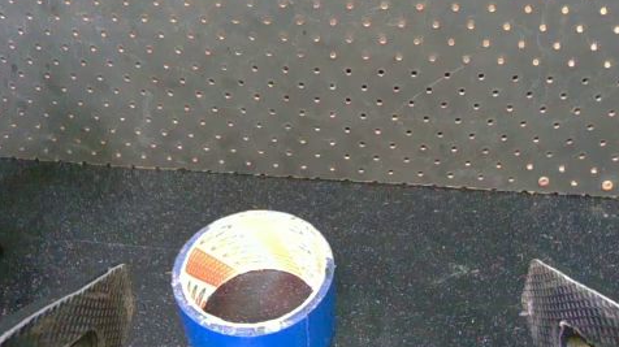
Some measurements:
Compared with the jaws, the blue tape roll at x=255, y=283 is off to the left.
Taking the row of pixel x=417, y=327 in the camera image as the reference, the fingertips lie above it.
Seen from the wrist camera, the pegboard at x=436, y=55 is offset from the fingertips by 0.08 m to the right.
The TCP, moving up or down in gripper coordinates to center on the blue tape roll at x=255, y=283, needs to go 0.15 m down.
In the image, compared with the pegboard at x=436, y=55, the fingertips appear lower.
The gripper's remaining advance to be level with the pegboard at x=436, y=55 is 0.24 m.
